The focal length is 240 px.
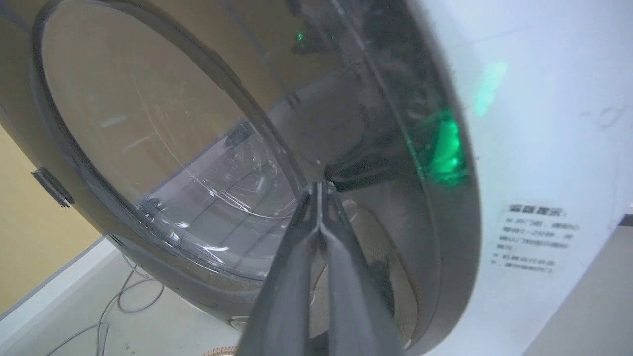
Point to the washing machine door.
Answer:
(380, 103)

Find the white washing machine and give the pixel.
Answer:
(539, 124)

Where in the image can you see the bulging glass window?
[148,128]

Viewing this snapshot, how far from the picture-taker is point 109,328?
2.071 ft

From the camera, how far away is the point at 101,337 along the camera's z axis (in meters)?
0.603
